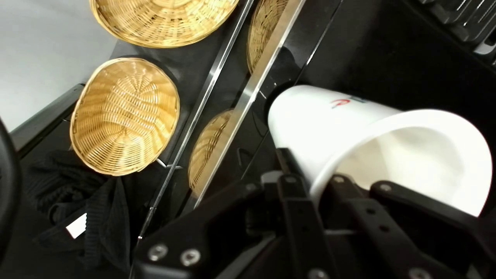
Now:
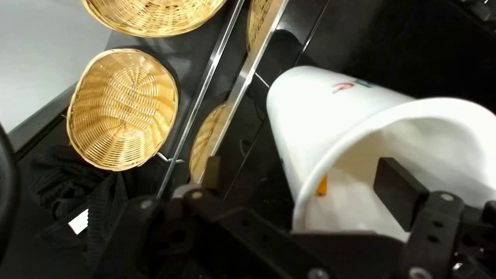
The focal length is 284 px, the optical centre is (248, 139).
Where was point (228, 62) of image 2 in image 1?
[227, 72]
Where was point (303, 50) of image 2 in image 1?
[304, 68]
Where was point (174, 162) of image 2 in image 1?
[174, 169]
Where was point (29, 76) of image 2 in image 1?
[23, 81]
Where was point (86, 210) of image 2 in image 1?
[84, 215]
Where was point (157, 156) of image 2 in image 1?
[156, 162]
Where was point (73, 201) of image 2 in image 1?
[71, 205]
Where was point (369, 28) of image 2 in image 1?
[364, 47]
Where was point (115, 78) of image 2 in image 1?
[118, 85]
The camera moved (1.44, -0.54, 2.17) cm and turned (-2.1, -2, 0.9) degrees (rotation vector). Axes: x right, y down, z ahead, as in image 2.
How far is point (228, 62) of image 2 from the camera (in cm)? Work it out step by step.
Match in image 1: (227, 72)
Lens distortion: small
With the camera's turn undone = (227, 72) rotated by (2.1, 2, -0.9) degrees = (236, 61)
Parallax in x = 236 - 228 = 8 px, too small to triangulate
Depth by eye ≈ 46.7 cm
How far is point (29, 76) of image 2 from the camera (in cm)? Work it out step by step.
Match in image 1: (23, 81)
Lens distortion: small
With the camera's turn undone = (23, 81) rotated by (2.1, 2, -0.9) degrees = (36, 75)
Parallax in x = 36 - 29 = 7 px, too small to triangulate
Depth by eye ≈ 133.9 cm
